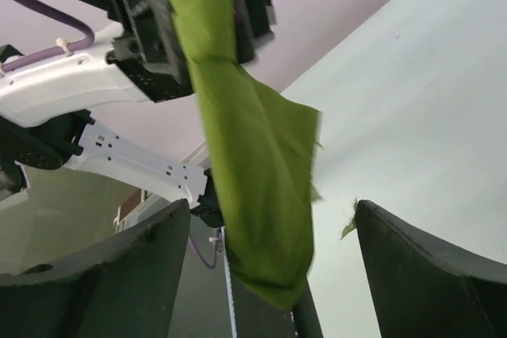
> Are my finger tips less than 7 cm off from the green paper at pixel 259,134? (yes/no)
yes
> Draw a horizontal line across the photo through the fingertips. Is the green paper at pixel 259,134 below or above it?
above
